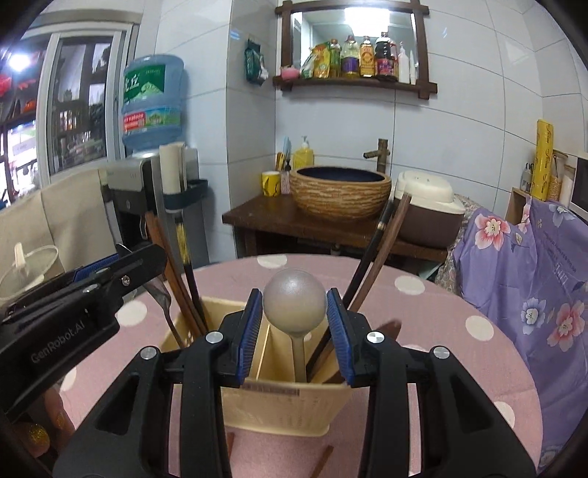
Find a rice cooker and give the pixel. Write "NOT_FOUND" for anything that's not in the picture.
<426, 206>
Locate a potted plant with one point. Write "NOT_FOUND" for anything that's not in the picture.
NOT_FOUND
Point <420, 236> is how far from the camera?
From where the picture was taken, point <420, 236> is about 57.2 centimetres away.
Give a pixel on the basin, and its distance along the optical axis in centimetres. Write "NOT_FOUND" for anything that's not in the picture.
<340, 195>, 66.5 centimetres
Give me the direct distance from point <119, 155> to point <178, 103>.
Straight-line distance, point <119, 155> to point <178, 103>: 39.5 centimetres.
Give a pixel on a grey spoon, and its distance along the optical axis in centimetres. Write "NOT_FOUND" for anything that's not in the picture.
<295, 302>, 11.1 centimetres
